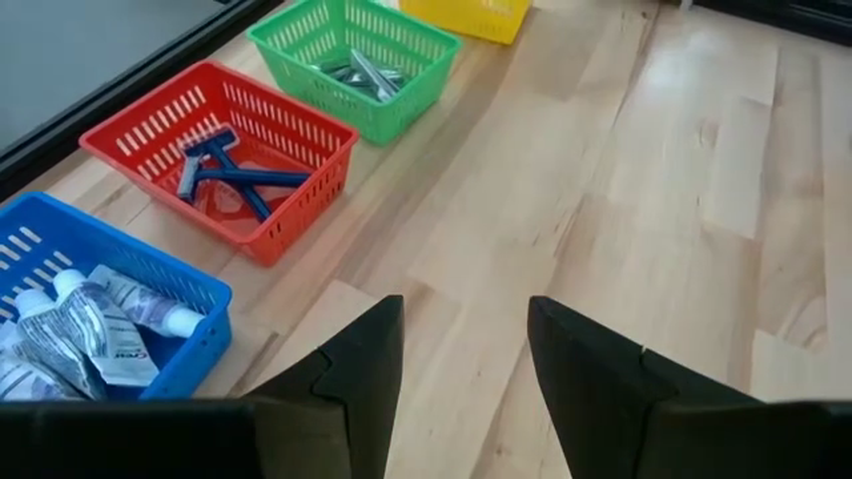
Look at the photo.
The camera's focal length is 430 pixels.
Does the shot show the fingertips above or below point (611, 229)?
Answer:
below
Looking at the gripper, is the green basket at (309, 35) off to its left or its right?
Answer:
left
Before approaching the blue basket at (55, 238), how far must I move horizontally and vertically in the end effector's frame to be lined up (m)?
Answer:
left 0.25 m; down 0.04 m
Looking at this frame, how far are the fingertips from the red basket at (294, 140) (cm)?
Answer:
27 cm
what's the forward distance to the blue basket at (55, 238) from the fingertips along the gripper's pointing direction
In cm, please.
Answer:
16 cm
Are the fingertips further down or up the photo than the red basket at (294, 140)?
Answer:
down
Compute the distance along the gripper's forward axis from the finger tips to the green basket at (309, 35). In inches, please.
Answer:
14 in
